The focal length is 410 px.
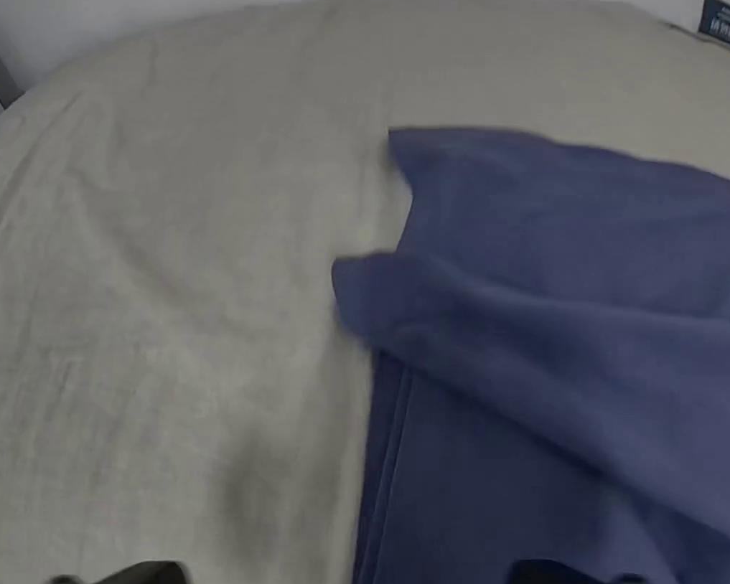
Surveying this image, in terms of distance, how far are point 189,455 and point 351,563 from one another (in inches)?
3.21

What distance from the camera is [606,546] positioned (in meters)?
0.111

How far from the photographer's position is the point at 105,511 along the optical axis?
136mm

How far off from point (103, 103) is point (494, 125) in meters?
0.482

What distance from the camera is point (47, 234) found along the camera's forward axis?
0.880ft

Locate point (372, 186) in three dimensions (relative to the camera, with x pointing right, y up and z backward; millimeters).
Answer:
(4, 63, -239)

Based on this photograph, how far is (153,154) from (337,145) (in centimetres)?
16.0

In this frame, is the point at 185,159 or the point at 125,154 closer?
the point at 185,159

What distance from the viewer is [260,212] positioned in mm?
235

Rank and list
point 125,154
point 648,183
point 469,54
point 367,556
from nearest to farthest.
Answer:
point 367,556, point 648,183, point 125,154, point 469,54

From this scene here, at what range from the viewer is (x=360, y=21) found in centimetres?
48.3

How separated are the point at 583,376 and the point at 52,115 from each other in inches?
29.70

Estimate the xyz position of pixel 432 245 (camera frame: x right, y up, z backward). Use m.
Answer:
(0.034, 0.024, -0.205)

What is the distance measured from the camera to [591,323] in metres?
0.157

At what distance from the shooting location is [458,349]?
0.164 meters

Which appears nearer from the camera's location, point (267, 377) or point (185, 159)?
point (267, 377)

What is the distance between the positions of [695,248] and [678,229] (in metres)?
0.016

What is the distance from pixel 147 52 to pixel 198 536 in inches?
30.60

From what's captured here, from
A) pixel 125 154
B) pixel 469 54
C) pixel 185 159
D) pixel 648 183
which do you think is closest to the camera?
pixel 648 183

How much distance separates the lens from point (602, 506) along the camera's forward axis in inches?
4.73

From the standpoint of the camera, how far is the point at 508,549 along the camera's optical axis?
0.117 m

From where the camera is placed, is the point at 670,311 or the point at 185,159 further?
the point at 185,159

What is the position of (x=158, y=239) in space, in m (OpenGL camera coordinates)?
(-0.128, 0.037, -0.235)
